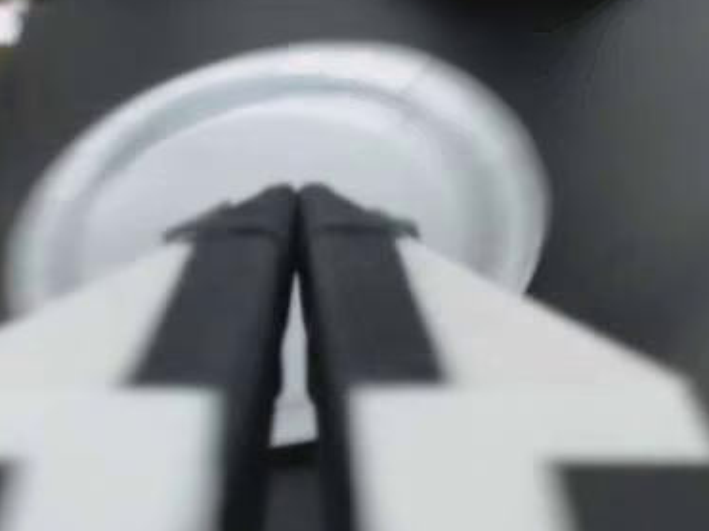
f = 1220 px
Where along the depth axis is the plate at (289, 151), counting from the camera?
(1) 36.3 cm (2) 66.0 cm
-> 2
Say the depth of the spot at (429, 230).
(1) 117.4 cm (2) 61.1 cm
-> 2
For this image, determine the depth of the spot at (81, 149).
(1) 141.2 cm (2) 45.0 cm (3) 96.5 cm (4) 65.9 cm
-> 4
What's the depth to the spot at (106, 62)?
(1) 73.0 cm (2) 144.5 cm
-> 1
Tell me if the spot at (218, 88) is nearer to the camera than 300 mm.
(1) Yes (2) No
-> 2
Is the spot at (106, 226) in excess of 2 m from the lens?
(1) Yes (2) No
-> 2
